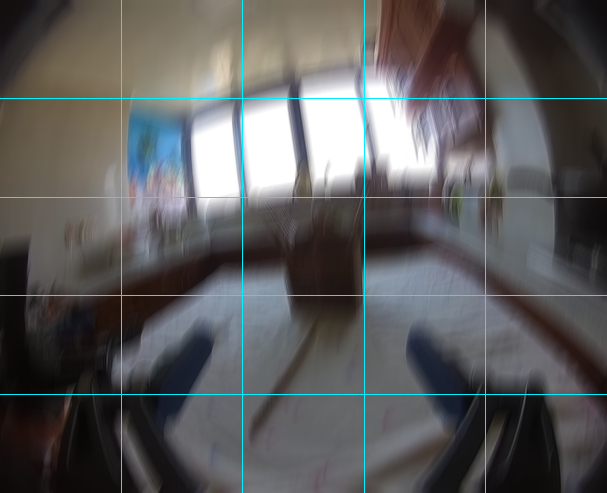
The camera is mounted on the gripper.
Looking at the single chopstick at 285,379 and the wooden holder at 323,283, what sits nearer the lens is the single chopstick.
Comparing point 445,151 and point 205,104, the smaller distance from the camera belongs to point 445,151.
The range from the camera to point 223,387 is 0.27m.
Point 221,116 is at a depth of 2.14m.
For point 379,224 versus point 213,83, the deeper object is point 213,83.
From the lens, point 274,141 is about 2.14m away.
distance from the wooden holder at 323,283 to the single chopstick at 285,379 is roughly 0.21m
